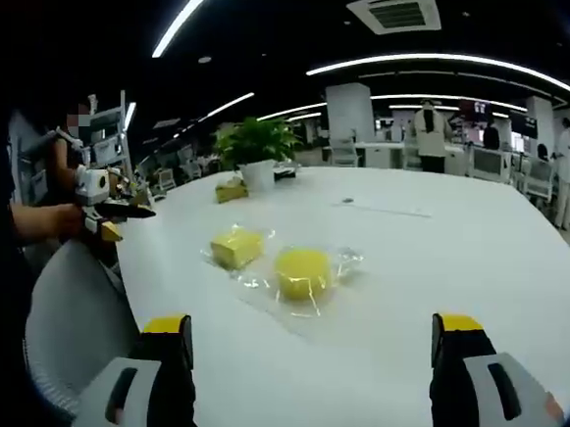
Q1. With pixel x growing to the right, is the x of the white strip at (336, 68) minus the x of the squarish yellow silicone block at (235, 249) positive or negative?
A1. positive

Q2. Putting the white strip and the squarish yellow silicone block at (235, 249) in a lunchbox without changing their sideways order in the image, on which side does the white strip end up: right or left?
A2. right

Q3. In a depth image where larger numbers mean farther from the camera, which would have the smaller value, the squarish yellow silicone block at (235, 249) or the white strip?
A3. the squarish yellow silicone block

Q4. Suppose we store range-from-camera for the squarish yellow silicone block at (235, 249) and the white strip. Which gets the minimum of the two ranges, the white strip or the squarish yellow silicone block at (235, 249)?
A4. the squarish yellow silicone block

